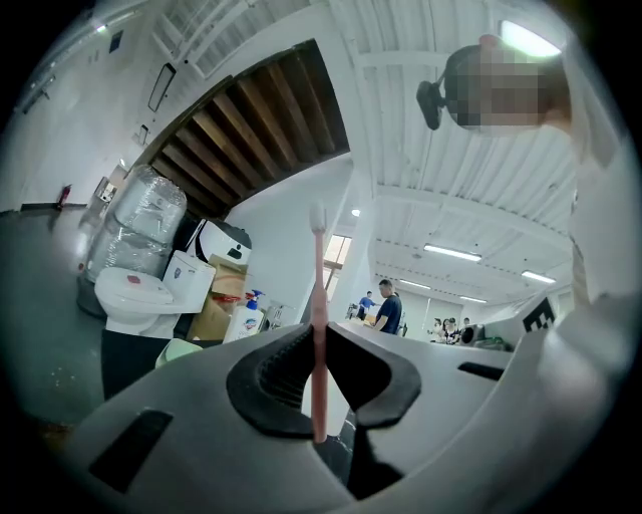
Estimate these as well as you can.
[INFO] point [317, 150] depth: 166.9 centimetres
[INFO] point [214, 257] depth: 108.4 centimetres
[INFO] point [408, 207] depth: 231.3 centimetres
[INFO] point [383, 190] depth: 206.6 centimetres
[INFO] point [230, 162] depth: 149.6 centimetres
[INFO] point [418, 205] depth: 216.2 centimetres
